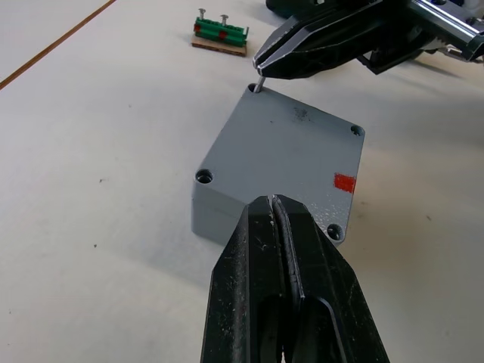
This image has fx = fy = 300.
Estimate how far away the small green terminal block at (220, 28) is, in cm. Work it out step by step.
Actual size ~ 4.7 cm
Edge pixels: (195, 21), (246, 35)
Size in the image = sqrt((246 - 195)**2 + (35 - 21)**2) = 53 px
Depth = focal length * actual size / size in the image = 300 * 4.7 / 53 = 26.6 cm
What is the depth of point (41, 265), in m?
0.147
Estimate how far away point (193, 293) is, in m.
0.155
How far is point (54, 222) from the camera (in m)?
0.159
